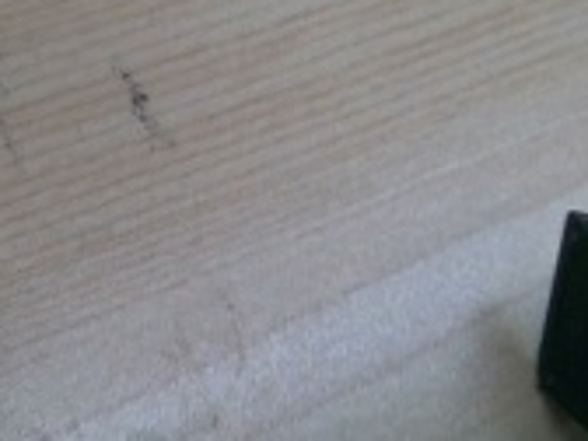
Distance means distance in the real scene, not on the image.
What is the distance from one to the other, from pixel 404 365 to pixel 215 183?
0.036 m

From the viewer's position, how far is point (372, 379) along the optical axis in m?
0.105

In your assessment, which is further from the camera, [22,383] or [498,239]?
[498,239]

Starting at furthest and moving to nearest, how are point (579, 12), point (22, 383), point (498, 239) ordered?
point (579, 12)
point (498, 239)
point (22, 383)

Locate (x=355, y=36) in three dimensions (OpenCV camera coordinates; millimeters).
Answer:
(9, -30, 129)

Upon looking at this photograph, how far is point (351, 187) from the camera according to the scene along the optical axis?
11.7 centimetres

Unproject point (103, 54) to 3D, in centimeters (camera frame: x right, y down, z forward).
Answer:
(-3.1, -2.7, 12.1)

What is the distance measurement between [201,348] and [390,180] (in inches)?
1.50

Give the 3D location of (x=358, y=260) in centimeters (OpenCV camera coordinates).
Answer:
(0.8, 0.6, 11.2)

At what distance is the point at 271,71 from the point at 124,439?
0.062 m

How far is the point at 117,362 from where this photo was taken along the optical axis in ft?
0.327

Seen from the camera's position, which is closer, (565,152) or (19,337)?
(19,337)

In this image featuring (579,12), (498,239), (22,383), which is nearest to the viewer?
(22,383)

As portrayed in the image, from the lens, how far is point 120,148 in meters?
0.114

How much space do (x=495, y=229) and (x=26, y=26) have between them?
8.0cm

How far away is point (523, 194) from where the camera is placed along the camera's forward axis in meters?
0.121

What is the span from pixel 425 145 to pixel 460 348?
1.23 inches

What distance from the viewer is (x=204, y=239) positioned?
10.9 centimetres

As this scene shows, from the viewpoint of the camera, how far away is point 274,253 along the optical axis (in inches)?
4.34

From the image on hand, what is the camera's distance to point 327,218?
0.114 metres

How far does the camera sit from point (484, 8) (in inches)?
5.32

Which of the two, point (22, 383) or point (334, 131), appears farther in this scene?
point (334, 131)
